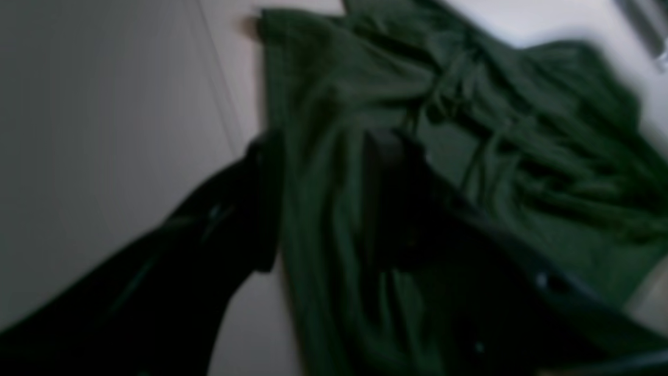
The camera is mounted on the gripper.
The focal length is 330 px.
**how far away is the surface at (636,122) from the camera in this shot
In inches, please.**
About 20.3 inches

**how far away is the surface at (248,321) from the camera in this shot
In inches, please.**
About 8.1 inches

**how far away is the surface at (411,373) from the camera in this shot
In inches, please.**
About 9.0 inches

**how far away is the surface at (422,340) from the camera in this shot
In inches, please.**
About 9.5 inches

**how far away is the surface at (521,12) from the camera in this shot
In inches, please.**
About 19.8 inches

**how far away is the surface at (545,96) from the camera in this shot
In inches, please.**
About 17.2 inches

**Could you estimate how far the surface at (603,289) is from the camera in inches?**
About 13.5 inches

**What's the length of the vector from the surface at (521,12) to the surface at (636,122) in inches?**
About 10.0 inches

